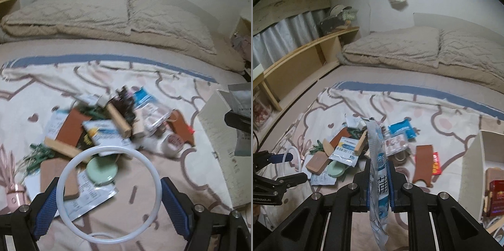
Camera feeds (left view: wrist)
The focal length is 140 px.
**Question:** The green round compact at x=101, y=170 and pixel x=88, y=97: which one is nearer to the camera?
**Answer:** green round compact at x=101, y=170

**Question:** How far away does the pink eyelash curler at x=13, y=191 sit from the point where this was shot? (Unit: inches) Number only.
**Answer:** 7.1

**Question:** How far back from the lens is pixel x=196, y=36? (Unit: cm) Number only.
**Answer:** 80.5

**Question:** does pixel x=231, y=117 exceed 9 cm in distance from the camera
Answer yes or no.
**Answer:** Yes

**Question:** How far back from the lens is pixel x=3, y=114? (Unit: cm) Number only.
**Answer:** 25.9

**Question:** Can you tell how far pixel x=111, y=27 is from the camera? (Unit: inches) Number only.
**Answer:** 24.6

